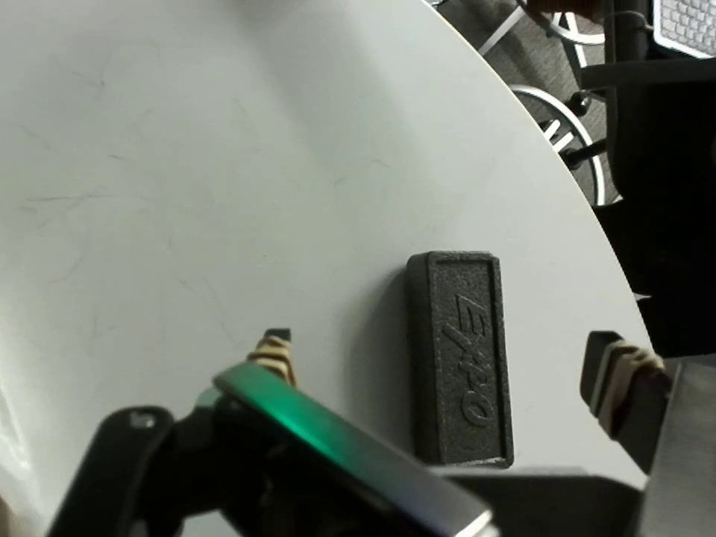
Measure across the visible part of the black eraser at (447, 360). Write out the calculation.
True size ≈ 5.6 cm
Edge pixels: (411, 362), (505, 357)
Apparent size = √((505 − 411)² + (362 − 357)²) = 94 px
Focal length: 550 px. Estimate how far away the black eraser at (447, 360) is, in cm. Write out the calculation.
Depth = focal length × true size / apparent size = 550 × 5.6 / 94 = 32.8 cm
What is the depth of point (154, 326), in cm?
29.4
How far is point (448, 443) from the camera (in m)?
0.305
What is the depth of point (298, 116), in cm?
33.2
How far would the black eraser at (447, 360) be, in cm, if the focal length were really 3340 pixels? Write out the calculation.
Depth = focal length × true size / apparent size = 3340 × 5.6 / 94 = 199.0 cm
